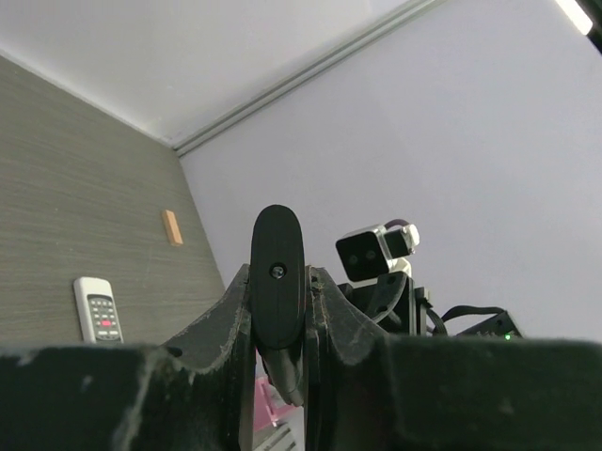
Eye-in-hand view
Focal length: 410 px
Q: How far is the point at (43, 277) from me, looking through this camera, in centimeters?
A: That's 49.6 cm.
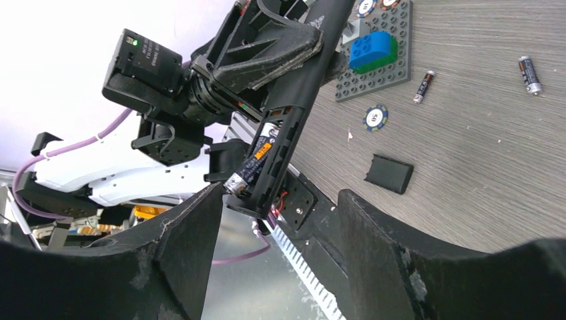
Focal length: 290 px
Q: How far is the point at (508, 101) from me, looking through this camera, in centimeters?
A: That's 29.4 cm.
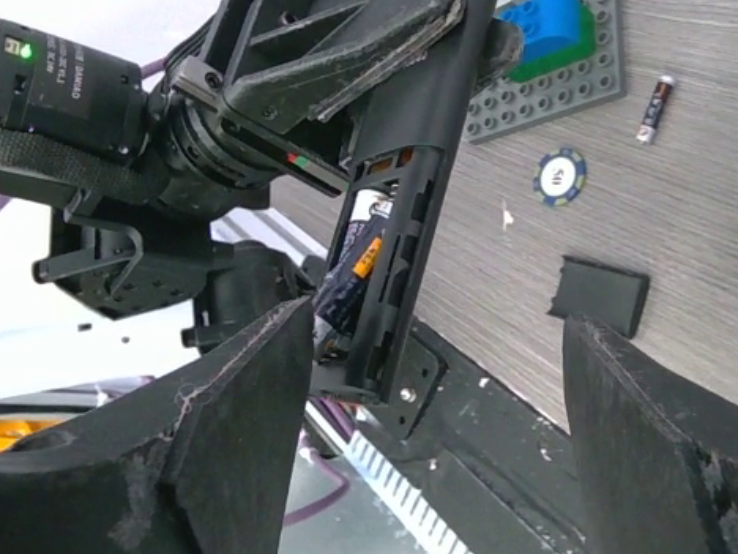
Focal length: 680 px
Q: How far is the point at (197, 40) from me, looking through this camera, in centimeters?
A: That's 27.1 cm.
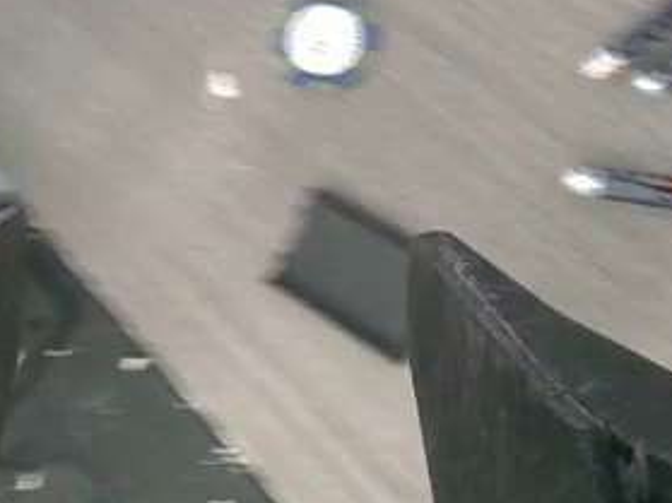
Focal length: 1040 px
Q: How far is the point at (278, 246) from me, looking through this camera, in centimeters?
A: That's 39.4 cm.
